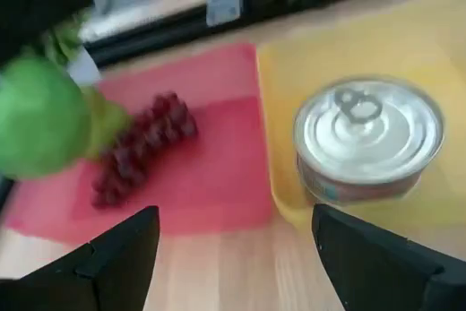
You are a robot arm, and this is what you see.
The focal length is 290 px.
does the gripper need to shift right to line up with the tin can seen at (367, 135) yes
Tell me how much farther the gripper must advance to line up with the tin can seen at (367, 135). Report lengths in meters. approx. 0.084 meters
